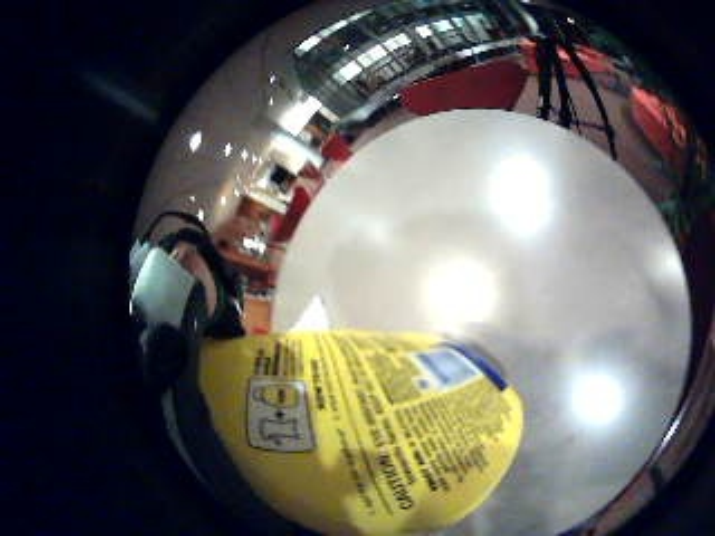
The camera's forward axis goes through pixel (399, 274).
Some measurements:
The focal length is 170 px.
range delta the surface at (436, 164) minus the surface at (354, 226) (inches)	-2.9
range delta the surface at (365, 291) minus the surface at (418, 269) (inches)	1.6
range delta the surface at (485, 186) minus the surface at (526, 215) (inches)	1.0
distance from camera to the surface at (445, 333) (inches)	5.3
